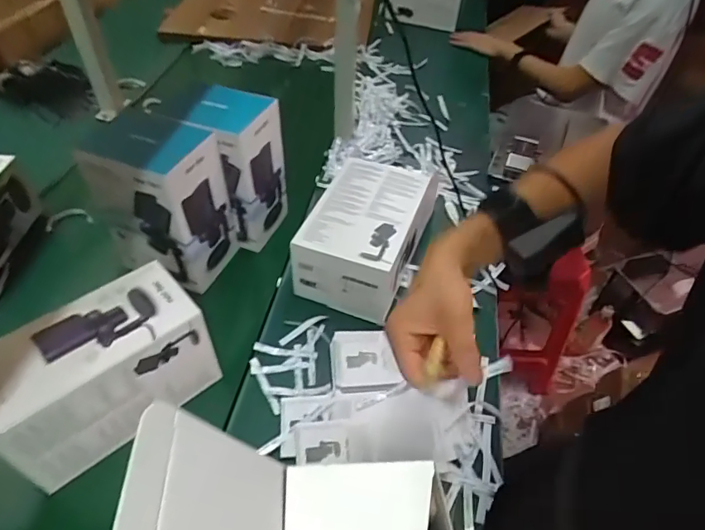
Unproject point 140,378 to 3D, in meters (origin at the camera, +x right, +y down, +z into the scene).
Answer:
(-0.240, 0.128, 0.539)

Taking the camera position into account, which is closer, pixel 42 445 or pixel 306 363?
pixel 42 445

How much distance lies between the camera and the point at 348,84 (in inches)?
44.95

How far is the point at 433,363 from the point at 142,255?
530 millimetres

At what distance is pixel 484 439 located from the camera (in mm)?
618

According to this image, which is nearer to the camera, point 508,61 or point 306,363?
point 306,363

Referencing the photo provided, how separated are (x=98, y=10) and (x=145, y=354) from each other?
1698 millimetres

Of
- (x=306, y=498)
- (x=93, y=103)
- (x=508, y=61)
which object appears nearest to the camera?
(x=306, y=498)

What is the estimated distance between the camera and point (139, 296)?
561 mm

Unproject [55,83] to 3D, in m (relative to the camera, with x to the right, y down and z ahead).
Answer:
(-0.653, -0.400, 1.049)

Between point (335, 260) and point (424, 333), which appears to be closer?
point (424, 333)

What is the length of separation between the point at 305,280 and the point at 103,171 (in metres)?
0.307

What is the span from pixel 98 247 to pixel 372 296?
539 millimetres

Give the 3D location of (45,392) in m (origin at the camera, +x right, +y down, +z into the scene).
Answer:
(-0.309, 0.128, 0.478)

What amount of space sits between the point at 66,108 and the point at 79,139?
7.0cm

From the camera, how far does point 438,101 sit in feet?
3.703

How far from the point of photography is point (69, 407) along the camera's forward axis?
491 mm

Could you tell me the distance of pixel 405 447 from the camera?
59.5 centimetres

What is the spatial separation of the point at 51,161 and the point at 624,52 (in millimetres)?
1307

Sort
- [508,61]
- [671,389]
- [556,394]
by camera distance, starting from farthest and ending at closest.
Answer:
[556,394], [508,61], [671,389]

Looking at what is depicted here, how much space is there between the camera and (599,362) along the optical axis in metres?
1.558

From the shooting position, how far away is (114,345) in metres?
0.517

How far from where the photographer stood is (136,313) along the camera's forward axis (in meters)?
0.544
